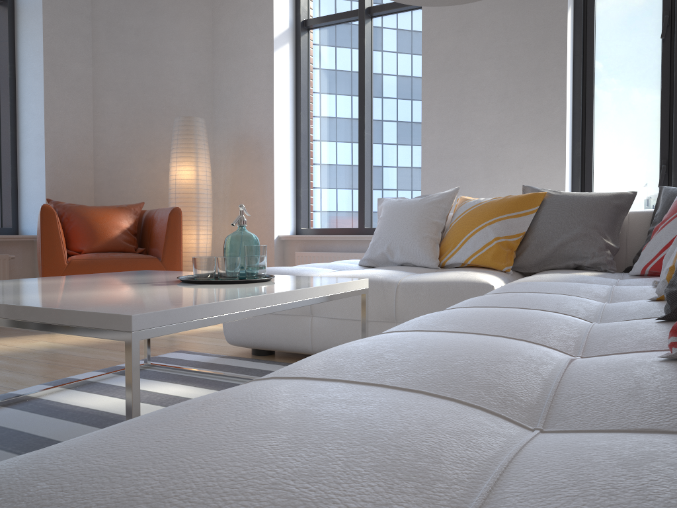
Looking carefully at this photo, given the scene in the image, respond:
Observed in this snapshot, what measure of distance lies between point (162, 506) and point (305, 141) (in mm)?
5032

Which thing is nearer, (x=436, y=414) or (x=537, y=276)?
(x=436, y=414)

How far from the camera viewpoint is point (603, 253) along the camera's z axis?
2664 mm

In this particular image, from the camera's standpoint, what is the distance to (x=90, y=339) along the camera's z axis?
3.37 metres

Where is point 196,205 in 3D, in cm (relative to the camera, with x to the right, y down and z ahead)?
(-114, -39, 468)

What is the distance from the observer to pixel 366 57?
4.90 meters

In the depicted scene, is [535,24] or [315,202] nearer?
[535,24]

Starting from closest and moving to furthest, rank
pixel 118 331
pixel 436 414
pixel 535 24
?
pixel 436 414
pixel 118 331
pixel 535 24

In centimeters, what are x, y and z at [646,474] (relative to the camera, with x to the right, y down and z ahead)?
(21, 15, 41)

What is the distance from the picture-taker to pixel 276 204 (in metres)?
4.95

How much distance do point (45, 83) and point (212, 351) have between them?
286cm

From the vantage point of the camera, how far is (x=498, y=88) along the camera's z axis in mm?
4041

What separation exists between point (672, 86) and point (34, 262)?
15.9 ft

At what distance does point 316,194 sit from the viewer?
527cm

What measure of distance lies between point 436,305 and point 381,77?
3087 mm

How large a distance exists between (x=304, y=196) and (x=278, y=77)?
1.04m

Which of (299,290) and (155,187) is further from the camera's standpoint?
(155,187)

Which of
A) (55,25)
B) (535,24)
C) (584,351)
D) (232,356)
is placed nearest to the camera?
(584,351)

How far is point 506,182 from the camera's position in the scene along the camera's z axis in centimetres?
403

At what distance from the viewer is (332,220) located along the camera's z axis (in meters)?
5.20

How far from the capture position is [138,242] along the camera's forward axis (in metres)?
4.54

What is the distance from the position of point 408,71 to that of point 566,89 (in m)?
1.42

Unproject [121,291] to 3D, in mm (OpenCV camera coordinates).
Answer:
(-601, 103, 1621)
